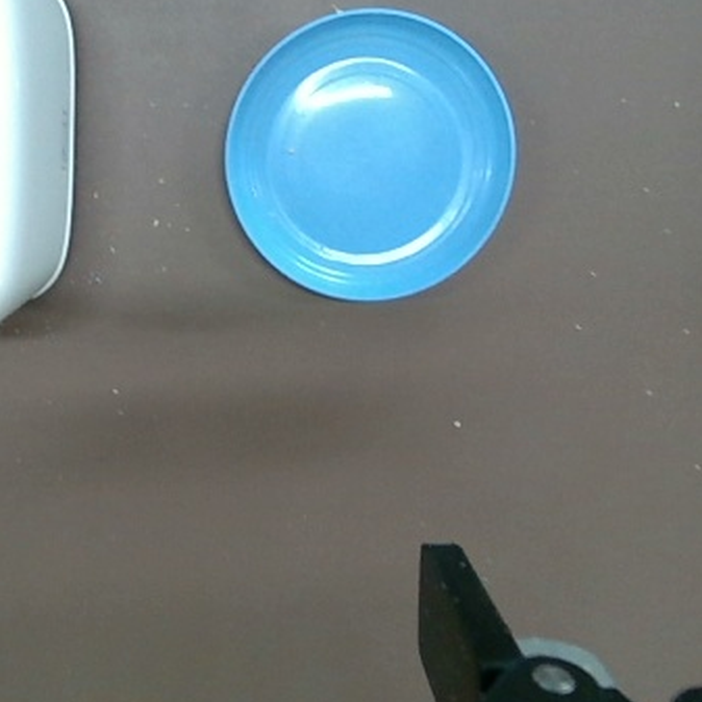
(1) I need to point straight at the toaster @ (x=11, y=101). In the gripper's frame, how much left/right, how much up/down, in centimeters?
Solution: Left: 10.5 centimeters, then up: 12.0 centimeters.
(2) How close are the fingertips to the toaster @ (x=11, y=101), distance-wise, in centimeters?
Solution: 30.5 centimeters.
